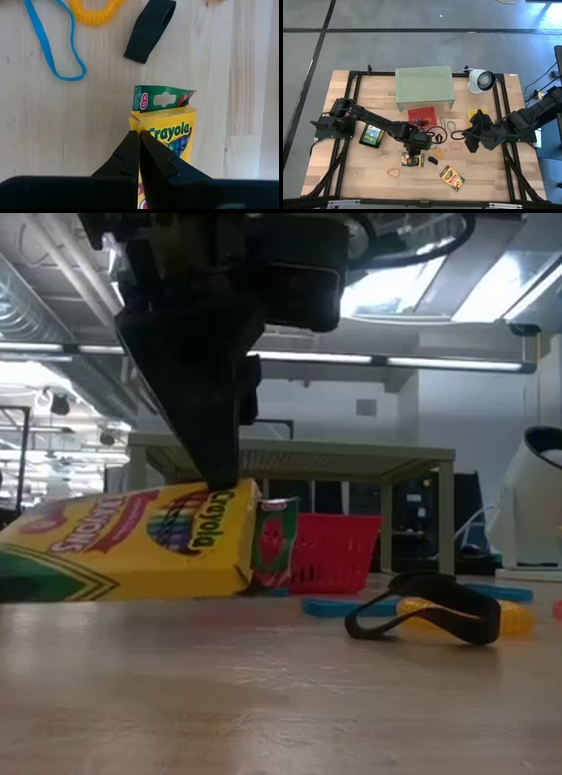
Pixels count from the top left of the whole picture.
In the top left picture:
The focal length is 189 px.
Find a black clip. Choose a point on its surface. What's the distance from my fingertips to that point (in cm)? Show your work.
Where the fingertips would meet: at (136, 139), depth ≈ 11.0 cm
Black clip: at (149, 29), depth ≈ 14.7 cm
Forward = object depth - fingertip depth = 14.7 - 11.0 = 3.7 cm
Right of the fingertips ≈ 1.4 cm
Down from the fingertips ≈ -8.0 cm
Total distance = √(forward² + right² + down²) = √(3.7² + 1.4² + (-8.0)²) = 8.9 cm
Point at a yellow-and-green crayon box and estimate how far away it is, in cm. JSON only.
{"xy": [170, 130], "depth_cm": 12.3}
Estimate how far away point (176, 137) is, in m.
0.130
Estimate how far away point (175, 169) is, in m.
0.064
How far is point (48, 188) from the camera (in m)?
0.036
